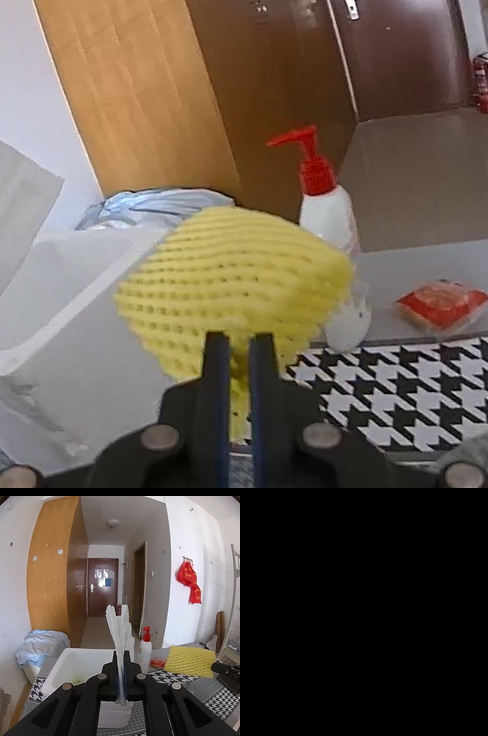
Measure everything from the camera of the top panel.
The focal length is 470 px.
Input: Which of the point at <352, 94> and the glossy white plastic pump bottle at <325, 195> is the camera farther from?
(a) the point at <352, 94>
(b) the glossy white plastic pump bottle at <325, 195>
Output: (a)
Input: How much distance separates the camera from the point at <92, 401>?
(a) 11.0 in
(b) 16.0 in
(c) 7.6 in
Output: (a)
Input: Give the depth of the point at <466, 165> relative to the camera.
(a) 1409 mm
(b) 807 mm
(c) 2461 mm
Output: (c)
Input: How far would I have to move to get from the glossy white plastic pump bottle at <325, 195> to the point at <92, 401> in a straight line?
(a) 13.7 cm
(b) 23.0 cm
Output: (b)
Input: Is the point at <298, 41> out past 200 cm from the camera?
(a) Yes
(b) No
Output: (a)
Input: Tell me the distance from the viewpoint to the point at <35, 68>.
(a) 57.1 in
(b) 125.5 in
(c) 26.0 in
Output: (a)
